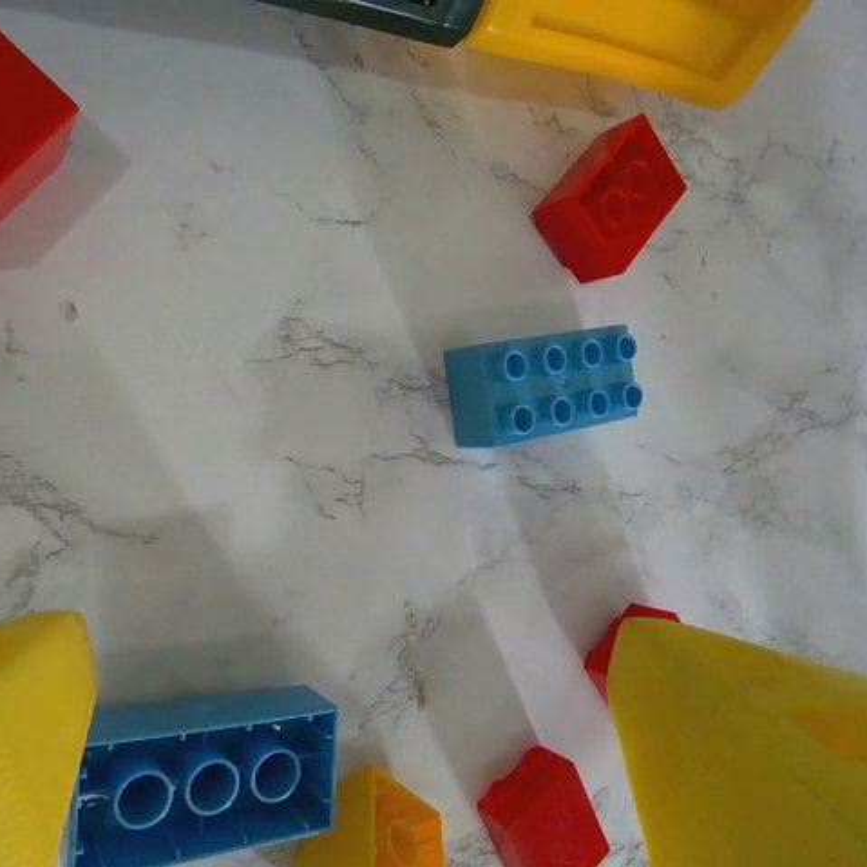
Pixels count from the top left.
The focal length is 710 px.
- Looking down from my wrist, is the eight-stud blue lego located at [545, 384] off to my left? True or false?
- false
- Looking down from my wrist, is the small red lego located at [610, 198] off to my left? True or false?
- false
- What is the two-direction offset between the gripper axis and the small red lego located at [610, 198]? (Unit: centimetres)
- The alignment correction needed for the small red lego located at [610, 198] in the end effector's frame is 8.4 centimetres right and 2.5 centimetres up.
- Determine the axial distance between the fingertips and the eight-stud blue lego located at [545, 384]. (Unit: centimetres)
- Looking down the gripper's axis, the fingertips are behind the eight-stud blue lego located at [545, 384] by 13.1 centimetres.
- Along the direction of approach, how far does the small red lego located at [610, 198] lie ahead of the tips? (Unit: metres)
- The axial distance from the jaws to the small red lego located at [610, 198] is 0.174 metres.
